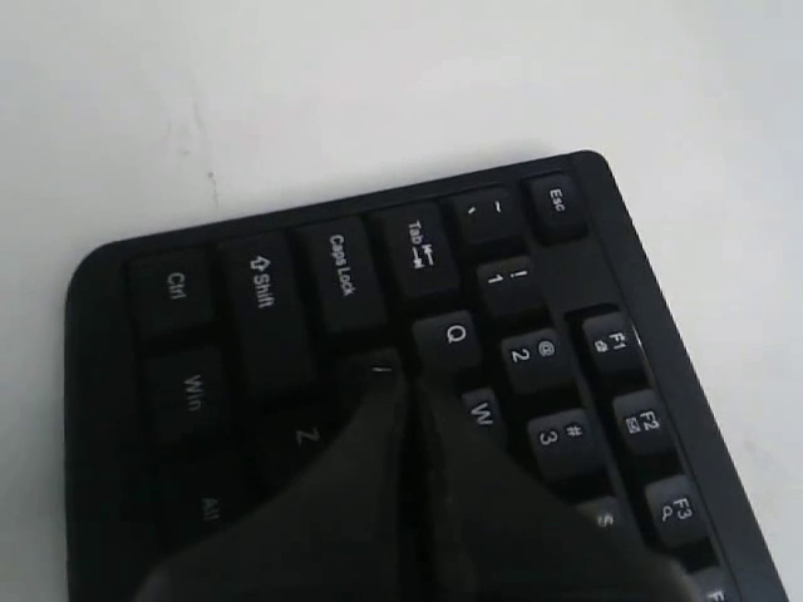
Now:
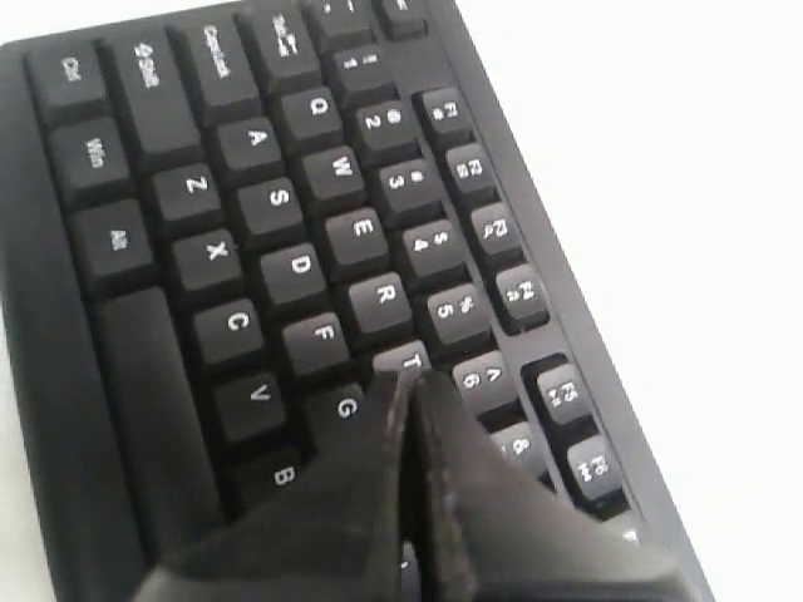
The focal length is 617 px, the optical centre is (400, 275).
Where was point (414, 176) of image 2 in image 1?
[571, 433]
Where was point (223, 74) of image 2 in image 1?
[348, 292]
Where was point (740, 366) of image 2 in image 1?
out of view
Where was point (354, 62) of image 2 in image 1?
[500, 277]
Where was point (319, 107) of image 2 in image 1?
[456, 334]
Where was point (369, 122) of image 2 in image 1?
[516, 357]
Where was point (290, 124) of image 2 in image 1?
[422, 359]
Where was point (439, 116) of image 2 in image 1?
[603, 350]
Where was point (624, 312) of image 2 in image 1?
out of view
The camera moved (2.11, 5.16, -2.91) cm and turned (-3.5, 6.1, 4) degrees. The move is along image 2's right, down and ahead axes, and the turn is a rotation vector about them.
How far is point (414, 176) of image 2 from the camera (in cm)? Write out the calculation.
Match in image 1: (571, 433)
Lens distortion: small
Without the rotation = (571, 433) rotated by (3.5, -6.1, -4) degrees = (509, 381)
Parallax in y = 381 - 176 = 205 px
Pixels from centre = 381 - 275 = 106 px
Depth = (focal length * move down - pixels from centre * move ahead) / parallax = (617 * 5.16 - 106 * (-2.91)) / 205 = (3183.72 - (-308.46)) / 205 = 3492.18 / 205 = 17.0 cm
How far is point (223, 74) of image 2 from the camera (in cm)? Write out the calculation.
Match in image 1: (348, 292)
Lens distortion: small
Without the rotation = (348, 292) rotated by (3.5, -6.1, -4) degrees = (281, 260)
Parallax in y = 260 - 74 = 186 px
Pixels from centre = 260 - 275 = -15 px
Depth = (focal length * move down - pixels from centre * move ahead) / parallax = (617 * 5.16 - (-15) * (-2.91)) / 186 = (3183.72 - 43.65) / 186 = 3140.07 / 186 = 16.9 cm
